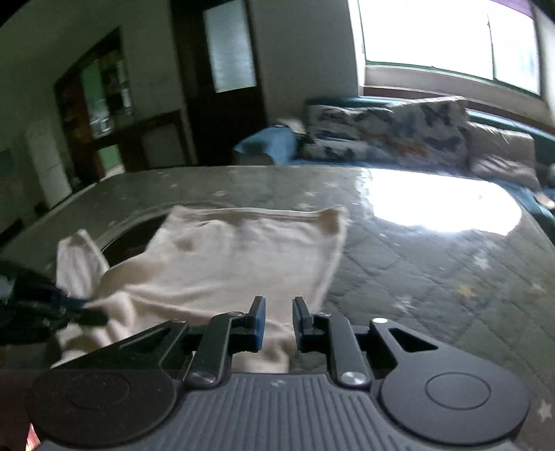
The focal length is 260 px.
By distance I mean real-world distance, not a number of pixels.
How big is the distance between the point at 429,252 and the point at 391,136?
59.34 inches

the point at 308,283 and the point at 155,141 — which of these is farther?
the point at 155,141

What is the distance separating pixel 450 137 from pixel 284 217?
1.608 m

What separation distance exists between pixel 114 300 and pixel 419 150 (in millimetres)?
1724

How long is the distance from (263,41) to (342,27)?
2.129ft

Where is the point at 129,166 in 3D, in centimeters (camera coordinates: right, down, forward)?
(-194.7, -98.2, 286.3)

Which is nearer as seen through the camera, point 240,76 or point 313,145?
point 313,145

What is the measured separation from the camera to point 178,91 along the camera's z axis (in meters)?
2.160

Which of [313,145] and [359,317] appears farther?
[313,145]

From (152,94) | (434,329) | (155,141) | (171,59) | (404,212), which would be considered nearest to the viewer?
(434,329)

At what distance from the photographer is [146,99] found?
2.318 m

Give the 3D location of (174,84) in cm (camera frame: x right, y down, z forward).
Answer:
(-106.5, -161.0, 212.1)

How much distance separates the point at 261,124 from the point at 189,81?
3.047 feet

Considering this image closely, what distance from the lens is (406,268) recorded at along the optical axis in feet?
0.828

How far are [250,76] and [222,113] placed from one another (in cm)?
47.6

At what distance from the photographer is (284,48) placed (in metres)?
1.621

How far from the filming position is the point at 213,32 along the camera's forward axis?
1.948 metres

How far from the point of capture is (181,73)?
202.6 centimetres

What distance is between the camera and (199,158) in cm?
256.3

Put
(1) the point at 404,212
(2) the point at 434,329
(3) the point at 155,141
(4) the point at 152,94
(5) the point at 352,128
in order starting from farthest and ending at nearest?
(3) the point at 155,141 > (4) the point at 152,94 > (5) the point at 352,128 > (1) the point at 404,212 > (2) the point at 434,329

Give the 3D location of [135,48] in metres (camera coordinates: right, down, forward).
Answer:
(-1.616, -2.176, 1.933)

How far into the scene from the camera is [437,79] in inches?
67.24

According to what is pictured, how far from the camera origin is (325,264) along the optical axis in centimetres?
26.4
